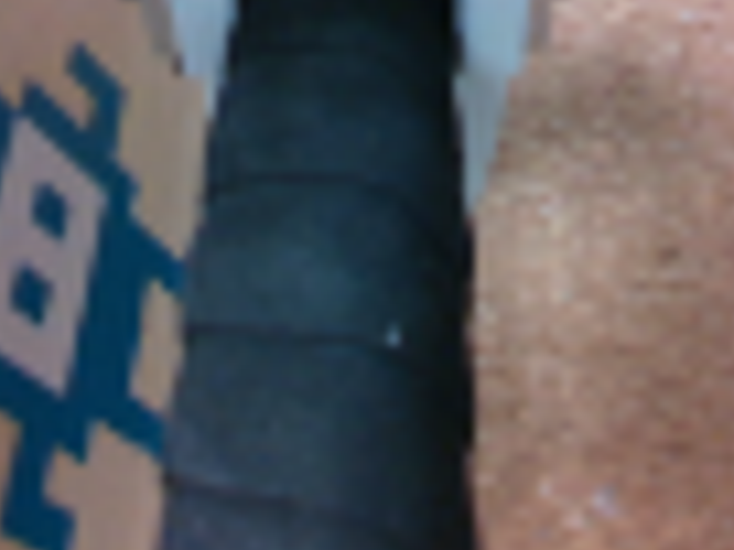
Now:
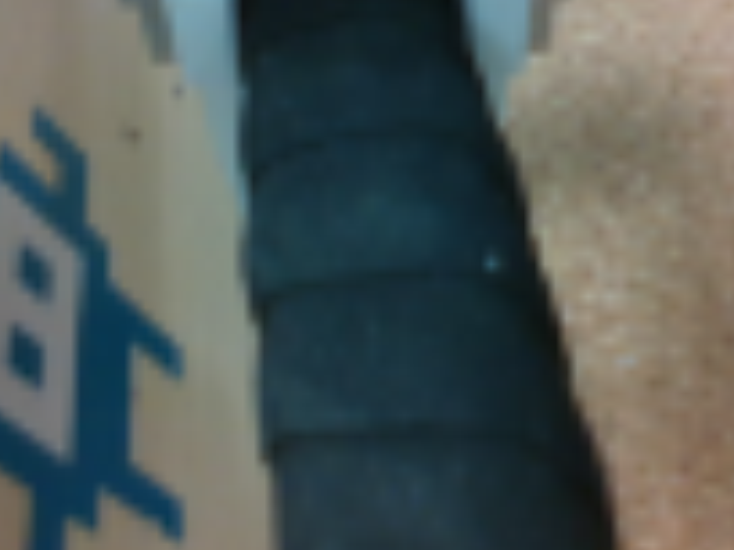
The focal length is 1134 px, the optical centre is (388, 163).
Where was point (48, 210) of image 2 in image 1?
moved
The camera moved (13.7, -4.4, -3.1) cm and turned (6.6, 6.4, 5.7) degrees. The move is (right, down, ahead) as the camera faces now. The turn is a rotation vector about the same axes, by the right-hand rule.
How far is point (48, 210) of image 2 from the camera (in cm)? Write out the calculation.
In image 1: it moved, so can't triangulate
Depth ≈ 18.2 cm
